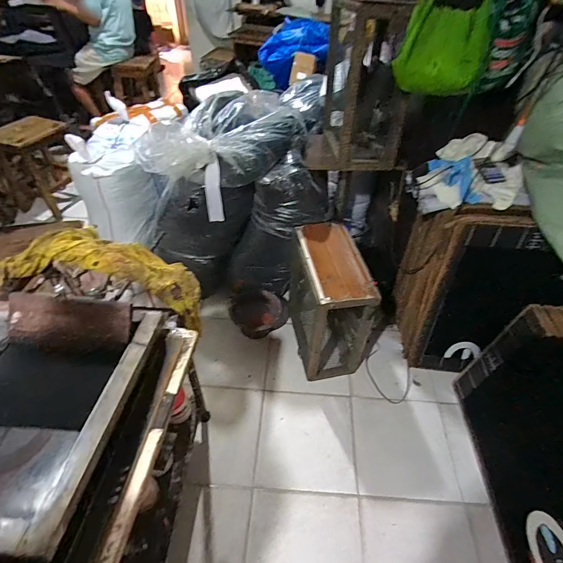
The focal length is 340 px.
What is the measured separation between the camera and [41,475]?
1.902 feet

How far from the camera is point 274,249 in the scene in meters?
1.732

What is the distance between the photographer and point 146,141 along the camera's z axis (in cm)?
151.8

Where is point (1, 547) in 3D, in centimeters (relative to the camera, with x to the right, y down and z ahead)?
(-37.7, 36.0, 47.1)

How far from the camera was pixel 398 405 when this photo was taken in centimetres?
149.9

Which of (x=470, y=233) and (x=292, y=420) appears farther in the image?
(x=292, y=420)

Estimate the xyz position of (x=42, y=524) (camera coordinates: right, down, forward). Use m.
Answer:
(-0.337, 0.344, 0.492)

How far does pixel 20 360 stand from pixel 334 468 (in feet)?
3.849

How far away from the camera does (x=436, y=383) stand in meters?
1.622

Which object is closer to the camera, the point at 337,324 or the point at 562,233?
the point at 562,233

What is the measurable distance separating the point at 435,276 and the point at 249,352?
948 millimetres

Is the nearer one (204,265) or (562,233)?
(562,233)

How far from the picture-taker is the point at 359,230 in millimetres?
2117

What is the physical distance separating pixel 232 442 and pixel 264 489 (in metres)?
0.233

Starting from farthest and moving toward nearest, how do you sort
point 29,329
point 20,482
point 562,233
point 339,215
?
point 339,215 → point 562,233 → point 29,329 → point 20,482

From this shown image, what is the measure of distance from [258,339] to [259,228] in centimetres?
55.9

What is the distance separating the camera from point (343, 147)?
58.83 inches

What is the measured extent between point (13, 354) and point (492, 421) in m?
1.710

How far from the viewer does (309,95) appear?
206.1cm

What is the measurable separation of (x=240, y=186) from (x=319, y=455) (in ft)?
3.933

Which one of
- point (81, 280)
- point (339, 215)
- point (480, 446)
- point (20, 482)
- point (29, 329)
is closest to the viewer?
point (20, 482)

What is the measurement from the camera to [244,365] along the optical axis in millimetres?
1709

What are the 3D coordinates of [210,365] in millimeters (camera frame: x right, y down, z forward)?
(-359, 427, 1749)
